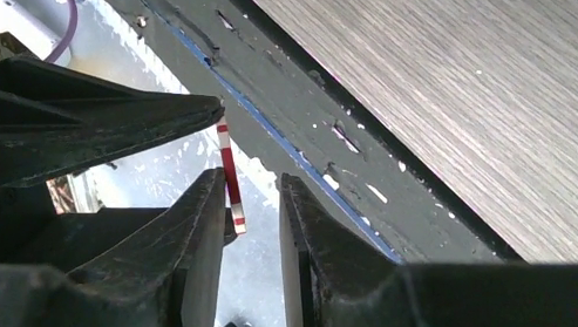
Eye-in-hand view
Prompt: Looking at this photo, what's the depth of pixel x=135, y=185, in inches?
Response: 22.6 inches.

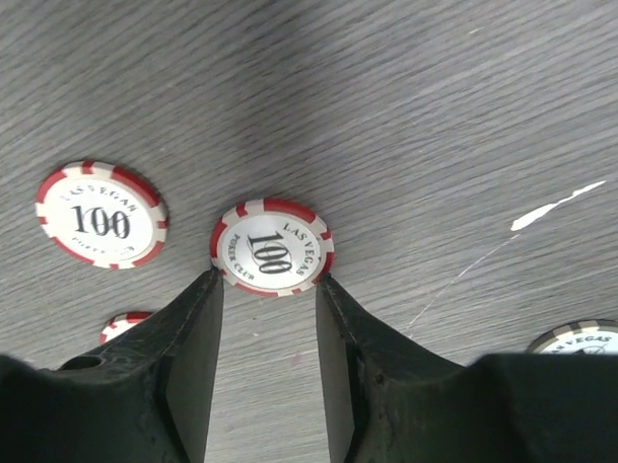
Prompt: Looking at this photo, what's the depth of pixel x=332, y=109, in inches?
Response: 4.5 inches.

